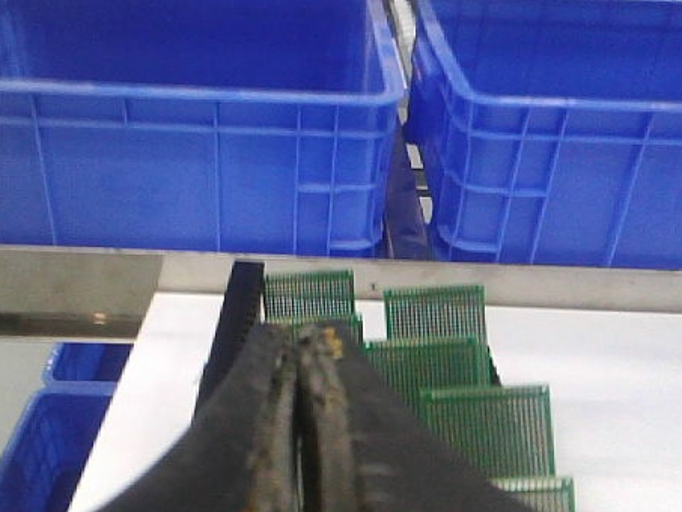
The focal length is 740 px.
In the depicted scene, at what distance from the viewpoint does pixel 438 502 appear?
0.234 feet

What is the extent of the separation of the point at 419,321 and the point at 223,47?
20.07 inches

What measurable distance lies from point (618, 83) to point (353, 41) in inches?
12.25

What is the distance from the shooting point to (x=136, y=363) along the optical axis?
0.54 m

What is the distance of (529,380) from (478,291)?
133mm

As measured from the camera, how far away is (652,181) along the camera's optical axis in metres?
0.60

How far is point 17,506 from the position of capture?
2.981ft

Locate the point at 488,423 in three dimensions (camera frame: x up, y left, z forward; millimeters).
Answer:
(-79, -69, 363)

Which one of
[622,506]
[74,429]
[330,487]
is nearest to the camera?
[330,487]

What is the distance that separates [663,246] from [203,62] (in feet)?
1.71

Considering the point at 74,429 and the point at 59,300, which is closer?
the point at 59,300

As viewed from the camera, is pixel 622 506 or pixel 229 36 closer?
pixel 622 506

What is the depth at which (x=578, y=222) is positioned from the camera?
62.4cm

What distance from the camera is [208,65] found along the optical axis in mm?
846

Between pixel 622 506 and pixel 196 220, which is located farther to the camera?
pixel 196 220

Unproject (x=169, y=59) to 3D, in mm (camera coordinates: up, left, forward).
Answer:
(230, 201, 841)

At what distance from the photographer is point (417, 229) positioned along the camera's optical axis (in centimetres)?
67.3

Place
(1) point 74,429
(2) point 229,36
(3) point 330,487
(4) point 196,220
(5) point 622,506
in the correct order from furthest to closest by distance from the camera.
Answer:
1. (1) point 74,429
2. (2) point 229,36
3. (4) point 196,220
4. (5) point 622,506
5. (3) point 330,487

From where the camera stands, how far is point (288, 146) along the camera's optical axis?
1.879ft

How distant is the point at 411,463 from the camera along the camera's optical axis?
0.08 meters

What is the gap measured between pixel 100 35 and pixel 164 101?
0.34m

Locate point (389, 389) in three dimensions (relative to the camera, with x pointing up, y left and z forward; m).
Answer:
(-0.018, -0.006, 0.102)

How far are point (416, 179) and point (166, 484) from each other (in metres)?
0.70
